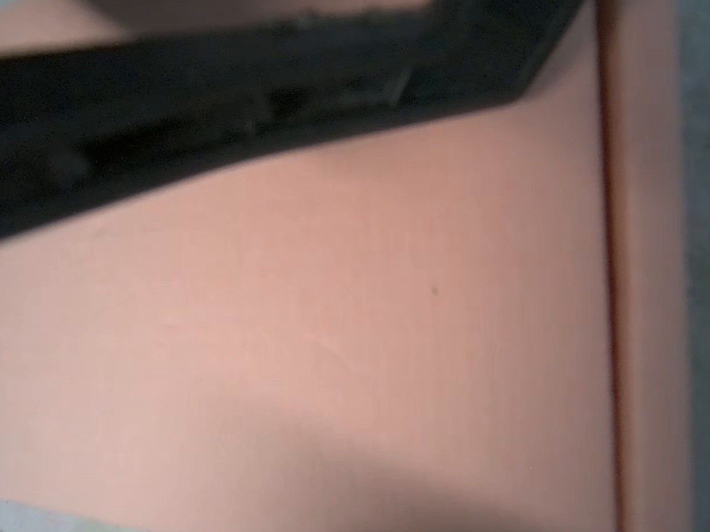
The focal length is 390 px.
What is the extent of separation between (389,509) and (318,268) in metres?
0.034

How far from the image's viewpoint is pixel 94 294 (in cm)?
7.9

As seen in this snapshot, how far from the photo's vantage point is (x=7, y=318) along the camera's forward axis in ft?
0.297

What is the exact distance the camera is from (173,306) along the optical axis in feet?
0.232

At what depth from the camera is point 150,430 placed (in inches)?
2.87

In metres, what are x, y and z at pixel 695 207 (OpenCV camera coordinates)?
(0.069, -0.011, 0.077)

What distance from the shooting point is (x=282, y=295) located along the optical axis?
0.203 feet

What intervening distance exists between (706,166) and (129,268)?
4.58 inches

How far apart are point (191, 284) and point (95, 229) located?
27 millimetres

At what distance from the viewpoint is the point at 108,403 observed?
0.078 m

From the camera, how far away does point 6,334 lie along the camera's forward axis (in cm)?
9.1

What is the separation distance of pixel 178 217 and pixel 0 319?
0.192 feet

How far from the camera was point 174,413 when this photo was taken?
0.232ft

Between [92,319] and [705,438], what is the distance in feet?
0.413

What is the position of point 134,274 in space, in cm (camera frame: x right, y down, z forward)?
(-4.2, 0.2, 7.5)

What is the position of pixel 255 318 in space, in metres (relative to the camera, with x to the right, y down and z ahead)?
(-0.016, 0.008, 0.064)

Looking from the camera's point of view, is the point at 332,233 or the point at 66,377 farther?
the point at 66,377

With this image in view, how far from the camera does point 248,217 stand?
64 mm

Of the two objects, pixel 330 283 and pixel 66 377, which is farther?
pixel 66 377

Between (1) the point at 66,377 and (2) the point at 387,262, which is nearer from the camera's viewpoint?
(2) the point at 387,262

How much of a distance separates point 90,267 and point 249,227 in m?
0.040
